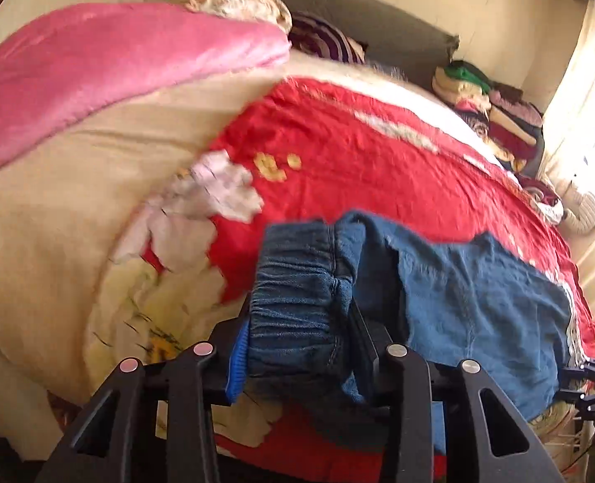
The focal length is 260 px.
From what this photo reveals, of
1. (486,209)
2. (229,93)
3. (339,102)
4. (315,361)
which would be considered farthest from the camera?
(339,102)

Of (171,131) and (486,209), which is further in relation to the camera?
(486,209)

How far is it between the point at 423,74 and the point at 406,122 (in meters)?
1.628

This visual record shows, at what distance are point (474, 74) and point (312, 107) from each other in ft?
5.809

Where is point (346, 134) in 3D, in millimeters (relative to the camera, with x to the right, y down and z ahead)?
(69, -151, 333)

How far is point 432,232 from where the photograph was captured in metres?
0.261

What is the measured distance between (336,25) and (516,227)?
1916 millimetres

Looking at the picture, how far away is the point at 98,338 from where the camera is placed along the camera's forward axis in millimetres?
113

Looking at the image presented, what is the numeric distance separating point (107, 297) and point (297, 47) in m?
1.587

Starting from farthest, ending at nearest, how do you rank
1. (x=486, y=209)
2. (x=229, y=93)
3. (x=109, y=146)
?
(x=229, y=93), (x=486, y=209), (x=109, y=146)

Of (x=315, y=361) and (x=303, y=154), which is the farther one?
(x=303, y=154)

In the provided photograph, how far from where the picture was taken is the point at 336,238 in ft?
0.439

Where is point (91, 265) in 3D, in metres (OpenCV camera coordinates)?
(-0.148, 0.017, 0.138)

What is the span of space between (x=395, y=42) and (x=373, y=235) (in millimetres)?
2111

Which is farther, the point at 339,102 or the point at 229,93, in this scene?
the point at 339,102

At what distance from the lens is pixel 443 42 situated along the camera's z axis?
1.319 metres

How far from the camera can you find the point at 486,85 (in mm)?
1204

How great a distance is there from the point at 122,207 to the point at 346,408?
0.719 feet

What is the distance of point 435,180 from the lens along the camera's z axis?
35.0 cm

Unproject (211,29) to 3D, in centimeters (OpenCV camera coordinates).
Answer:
(-20.6, -50.4, 42.2)

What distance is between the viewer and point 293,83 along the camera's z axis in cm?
49.7

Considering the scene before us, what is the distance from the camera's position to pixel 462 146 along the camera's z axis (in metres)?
0.610

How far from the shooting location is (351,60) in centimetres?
124.2
